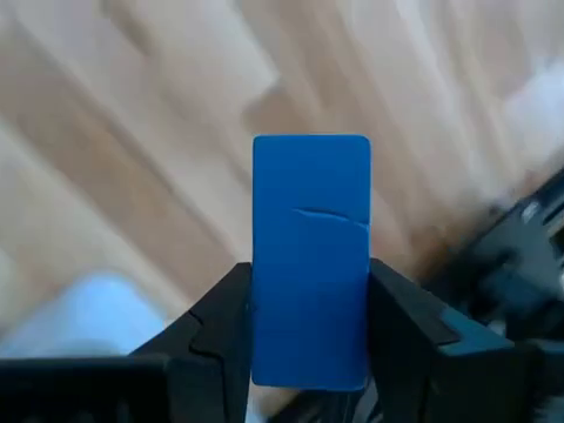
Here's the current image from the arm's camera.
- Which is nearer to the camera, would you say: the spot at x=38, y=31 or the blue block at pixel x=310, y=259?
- The blue block at pixel x=310, y=259 is in front.
